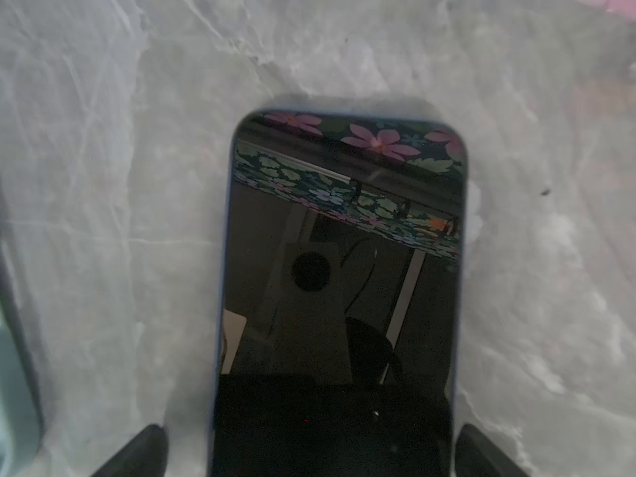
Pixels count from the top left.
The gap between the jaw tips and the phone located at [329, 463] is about 0.008m.
